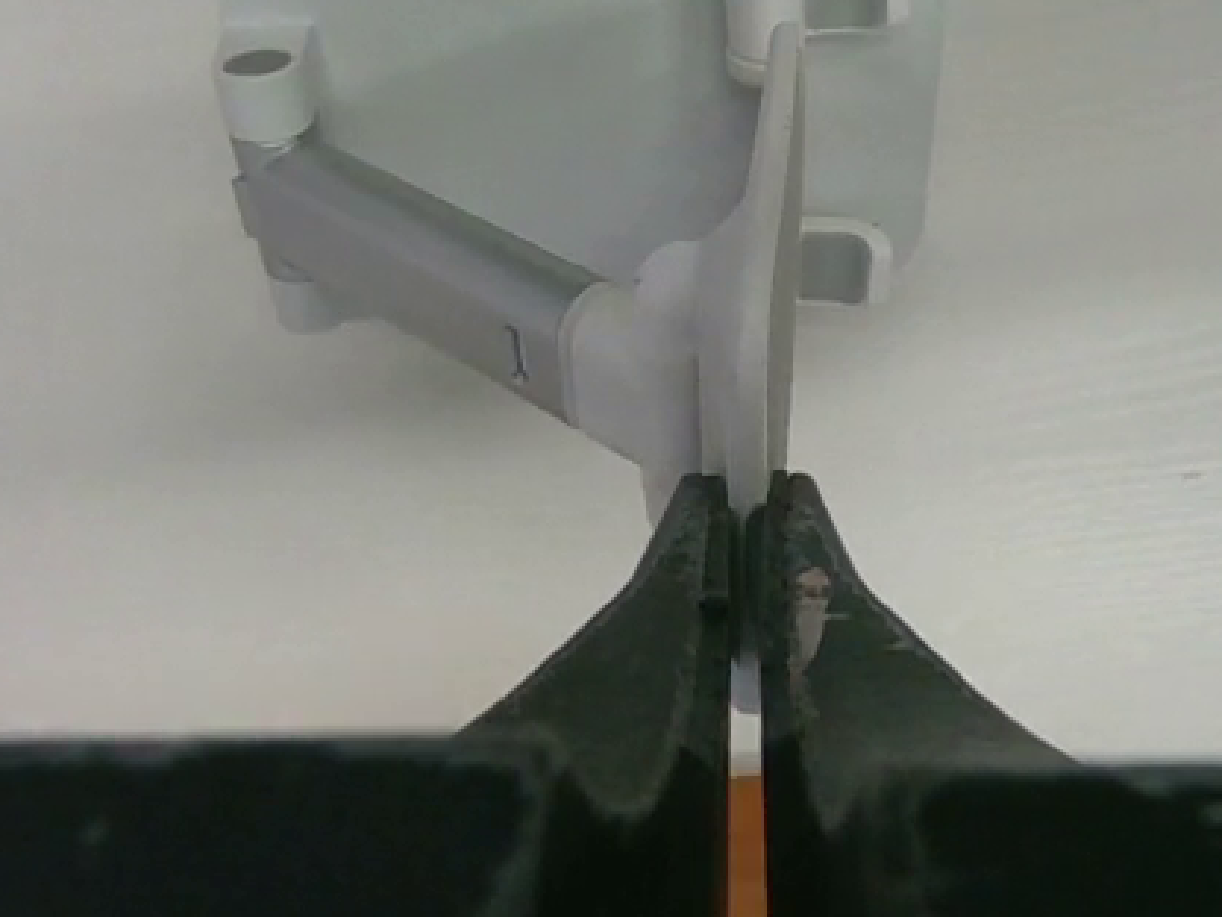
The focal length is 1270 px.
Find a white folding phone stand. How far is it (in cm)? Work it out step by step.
Location: (580, 130)
Edges: (253, 236), (923, 213)
Size in pixels = sqrt((923 - 253)^2 + (236 - 213)^2) = 670 px
Real size: about 10.8 cm
Depth = focal length * real size / size in pixels = 1270 * 10.8 / 670 = 20.5 cm
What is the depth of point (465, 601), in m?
0.29
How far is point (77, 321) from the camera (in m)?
0.28
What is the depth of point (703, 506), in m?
0.13
